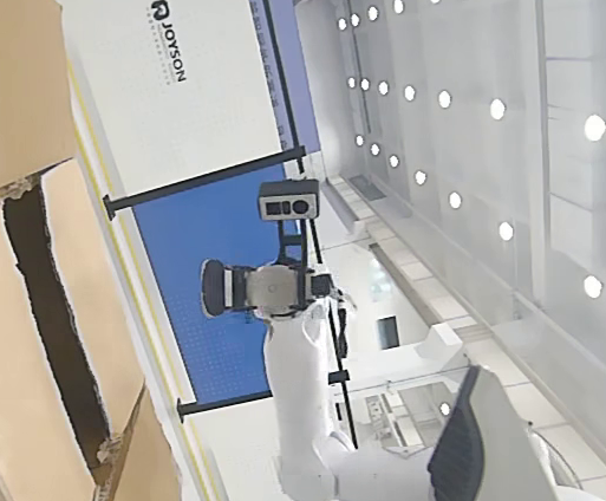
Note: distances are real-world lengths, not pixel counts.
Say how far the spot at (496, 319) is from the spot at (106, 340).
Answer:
7.22 meters
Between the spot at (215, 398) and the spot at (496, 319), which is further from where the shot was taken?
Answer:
the spot at (496, 319)
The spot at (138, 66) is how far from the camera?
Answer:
3.00 meters
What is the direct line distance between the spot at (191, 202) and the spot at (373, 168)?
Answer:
5.28 meters
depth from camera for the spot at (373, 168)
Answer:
8.24 meters
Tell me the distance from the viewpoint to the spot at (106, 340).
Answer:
0.47 meters
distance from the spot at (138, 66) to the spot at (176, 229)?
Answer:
0.88 meters
